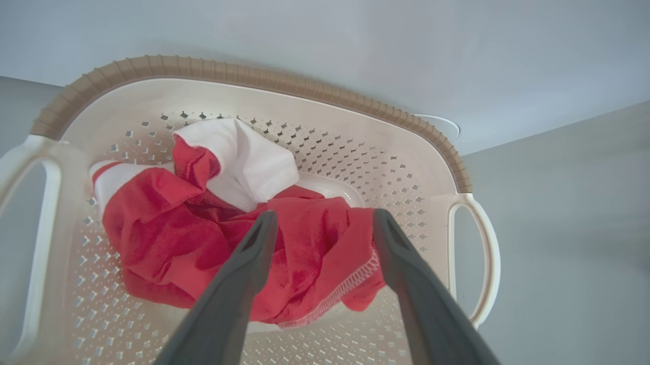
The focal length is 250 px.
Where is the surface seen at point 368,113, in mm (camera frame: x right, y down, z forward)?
(36, -69, 206)

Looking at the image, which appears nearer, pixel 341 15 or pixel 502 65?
pixel 341 15

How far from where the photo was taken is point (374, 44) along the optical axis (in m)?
0.16

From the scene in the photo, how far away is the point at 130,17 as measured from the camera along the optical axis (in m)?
0.14

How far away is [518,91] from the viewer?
20.0 centimetres

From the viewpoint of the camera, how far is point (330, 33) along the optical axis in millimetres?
151

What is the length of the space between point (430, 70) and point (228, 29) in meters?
0.14

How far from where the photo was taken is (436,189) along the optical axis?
204mm

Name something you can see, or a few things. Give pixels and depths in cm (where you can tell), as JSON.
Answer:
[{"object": "basket", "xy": [355, 104], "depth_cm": 20.1}, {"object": "clothes", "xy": [163, 238]}]

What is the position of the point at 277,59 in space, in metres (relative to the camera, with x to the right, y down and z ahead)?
(-0.034, -0.098, 0.175)

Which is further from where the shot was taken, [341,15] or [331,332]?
[331,332]

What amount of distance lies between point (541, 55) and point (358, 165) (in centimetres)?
15.8

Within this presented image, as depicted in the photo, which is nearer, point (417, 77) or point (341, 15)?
point (341, 15)

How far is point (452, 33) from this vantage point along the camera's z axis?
0.475 ft

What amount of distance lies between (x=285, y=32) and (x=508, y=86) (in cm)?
17.9

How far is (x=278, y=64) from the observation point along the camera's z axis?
0.18 metres

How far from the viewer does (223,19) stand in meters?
0.14

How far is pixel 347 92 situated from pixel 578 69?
0.549 feet
